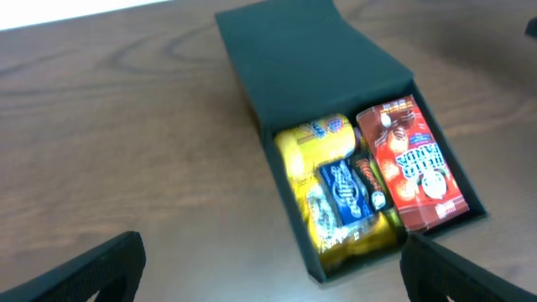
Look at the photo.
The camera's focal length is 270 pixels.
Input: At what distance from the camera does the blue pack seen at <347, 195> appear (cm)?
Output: 31 cm.
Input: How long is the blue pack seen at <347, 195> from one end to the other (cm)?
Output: 7 cm.
